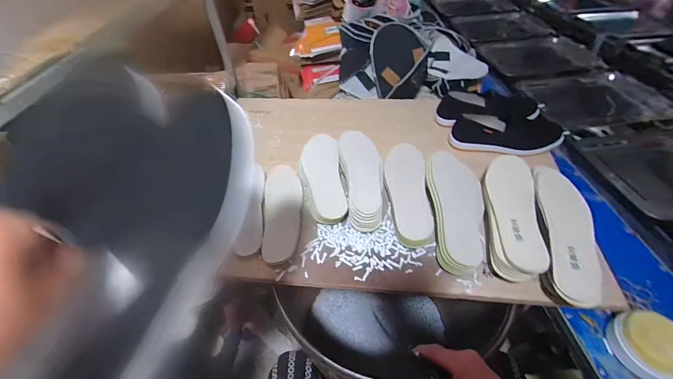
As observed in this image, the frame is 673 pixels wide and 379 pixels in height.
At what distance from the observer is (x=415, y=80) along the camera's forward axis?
0.892 m

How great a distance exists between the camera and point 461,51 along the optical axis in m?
1.033

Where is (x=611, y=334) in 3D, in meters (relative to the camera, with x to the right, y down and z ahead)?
(0.454, 0.238, 0.478)

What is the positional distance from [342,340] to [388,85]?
887 millimetres

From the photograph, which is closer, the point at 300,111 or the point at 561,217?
the point at 561,217

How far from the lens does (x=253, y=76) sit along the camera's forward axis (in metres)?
1.187

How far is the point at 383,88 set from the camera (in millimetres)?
940

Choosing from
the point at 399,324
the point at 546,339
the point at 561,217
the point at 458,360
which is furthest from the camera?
the point at 399,324

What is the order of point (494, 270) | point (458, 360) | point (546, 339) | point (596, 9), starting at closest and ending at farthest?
point (458, 360)
point (494, 270)
point (546, 339)
point (596, 9)

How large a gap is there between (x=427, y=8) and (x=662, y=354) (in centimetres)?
192.6

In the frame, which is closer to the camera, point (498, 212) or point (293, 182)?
point (498, 212)

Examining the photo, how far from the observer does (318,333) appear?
3.486 ft

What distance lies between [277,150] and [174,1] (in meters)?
0.461

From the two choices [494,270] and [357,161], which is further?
[357,161]

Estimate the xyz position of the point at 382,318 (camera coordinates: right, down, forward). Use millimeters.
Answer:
(166, 464, 1040)

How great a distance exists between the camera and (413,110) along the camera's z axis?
2.838 feet

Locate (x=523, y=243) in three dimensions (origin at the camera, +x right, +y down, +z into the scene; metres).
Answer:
(0.329, 0.094, 0.510)

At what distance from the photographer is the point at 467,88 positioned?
98.0 centimetres

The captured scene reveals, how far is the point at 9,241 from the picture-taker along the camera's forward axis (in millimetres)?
154

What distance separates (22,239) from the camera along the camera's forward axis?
0.159 meters

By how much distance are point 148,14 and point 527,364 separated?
1.381 metres

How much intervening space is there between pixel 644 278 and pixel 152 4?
123.0 cm

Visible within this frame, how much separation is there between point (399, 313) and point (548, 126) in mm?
753
